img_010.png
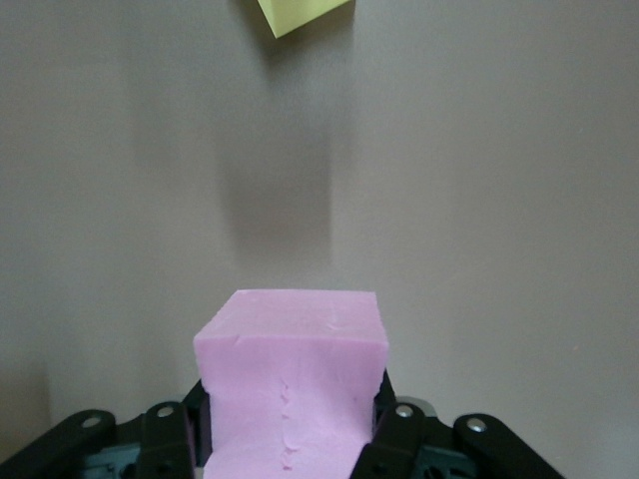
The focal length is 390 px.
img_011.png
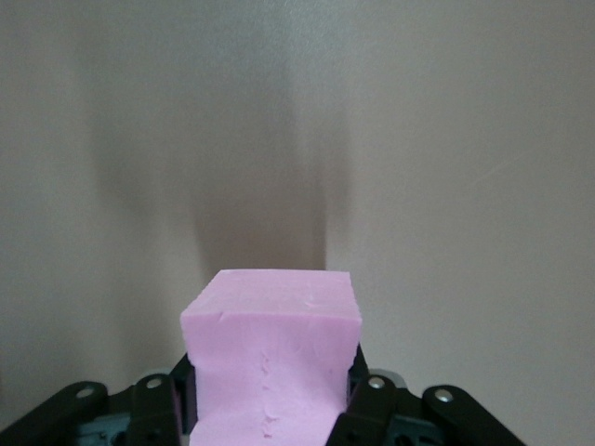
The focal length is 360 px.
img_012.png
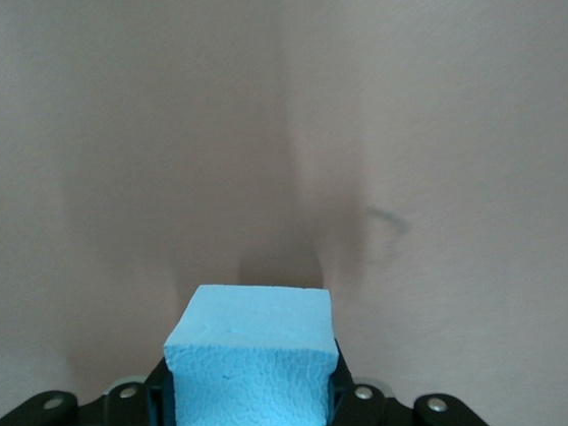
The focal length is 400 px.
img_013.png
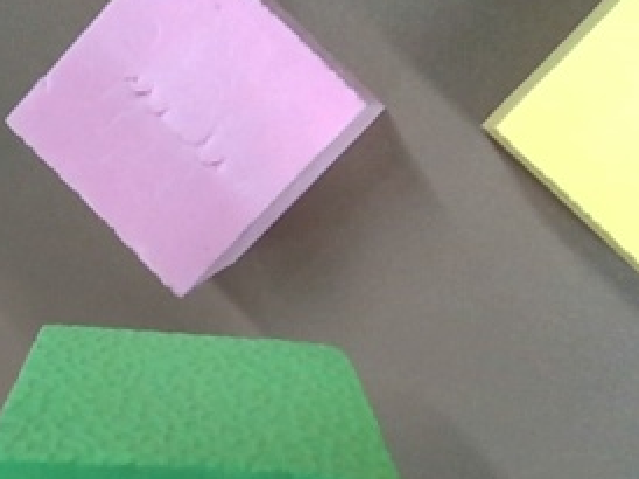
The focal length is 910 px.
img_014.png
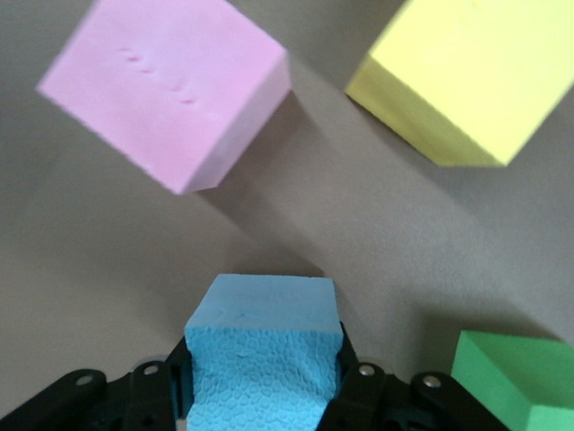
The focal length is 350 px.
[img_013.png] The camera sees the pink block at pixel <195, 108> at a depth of 20.5cm.
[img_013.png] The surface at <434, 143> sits 25.7cm from the camera.
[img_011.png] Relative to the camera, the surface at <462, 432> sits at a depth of 9.2cm.
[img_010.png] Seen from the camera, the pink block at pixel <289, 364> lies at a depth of 12.4cm.
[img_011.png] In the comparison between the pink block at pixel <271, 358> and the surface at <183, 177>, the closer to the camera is the pink block at pixel <271, 358>.
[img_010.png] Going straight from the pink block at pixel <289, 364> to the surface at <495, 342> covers 23.5cm.
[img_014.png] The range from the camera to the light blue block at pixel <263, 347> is 13.1cm.
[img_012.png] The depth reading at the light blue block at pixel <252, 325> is 14.4cm.
